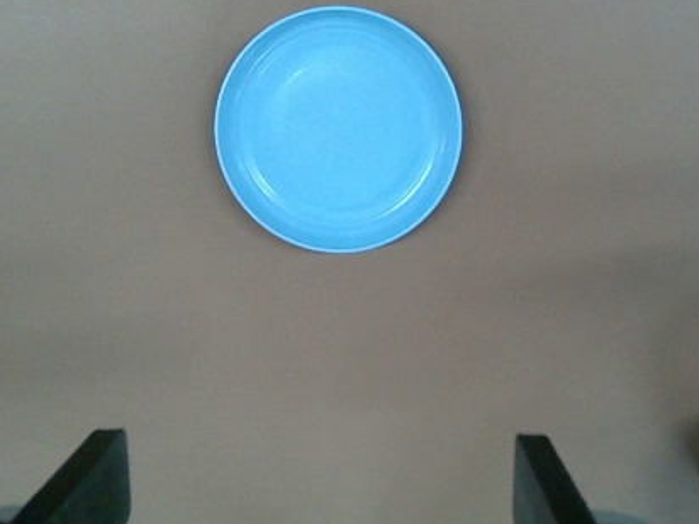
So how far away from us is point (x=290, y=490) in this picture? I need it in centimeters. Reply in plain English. The z-distance from the camera to point (x=290, y=490) is 65.4 cm.
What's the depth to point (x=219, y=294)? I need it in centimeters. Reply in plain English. Point (x=219, y=294) lies at roughly 59.4 cm from the camera.
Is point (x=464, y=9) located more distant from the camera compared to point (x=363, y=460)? nope
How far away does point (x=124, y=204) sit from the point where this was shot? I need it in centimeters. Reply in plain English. Measured from the camera, point (x=124, y=204) is 57.0 cm away.
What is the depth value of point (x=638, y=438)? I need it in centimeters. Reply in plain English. In camera coordinates, point (x=638, y=438) has a depth of 62.9 cm.
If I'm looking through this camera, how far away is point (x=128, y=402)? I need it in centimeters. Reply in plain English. The camera is separated from point (x=128, y=402) by 62.9 cm.
